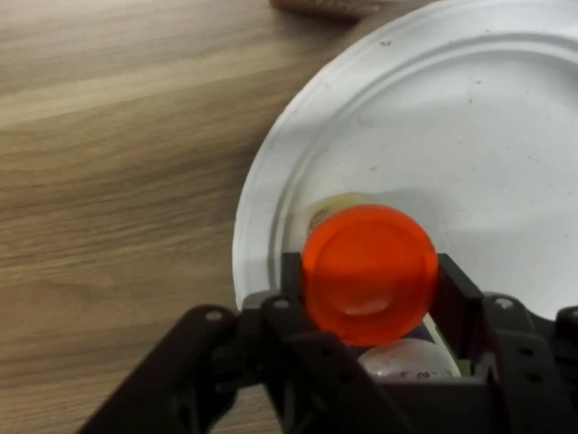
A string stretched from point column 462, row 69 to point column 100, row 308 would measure 20.4 cm.
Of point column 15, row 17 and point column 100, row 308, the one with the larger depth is point column 100, row 308.
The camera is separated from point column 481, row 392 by 9.3 cm.
